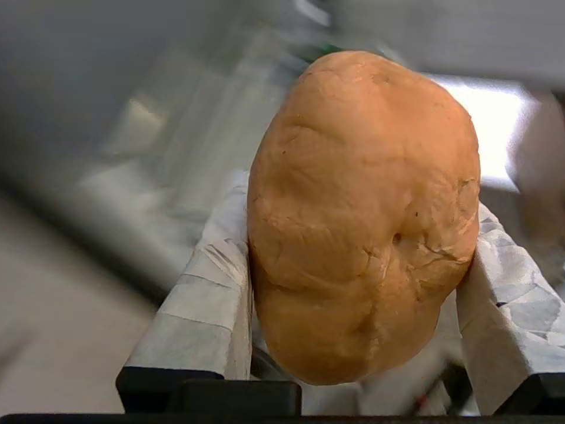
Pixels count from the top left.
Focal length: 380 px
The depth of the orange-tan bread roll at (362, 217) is 0.100 metres.
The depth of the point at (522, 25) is 0.586 metres.
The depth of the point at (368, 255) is 0.105 metres.
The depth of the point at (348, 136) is 0.096 metres.
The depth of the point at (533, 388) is 0.077 metres.
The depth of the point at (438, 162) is 0.101 metres.
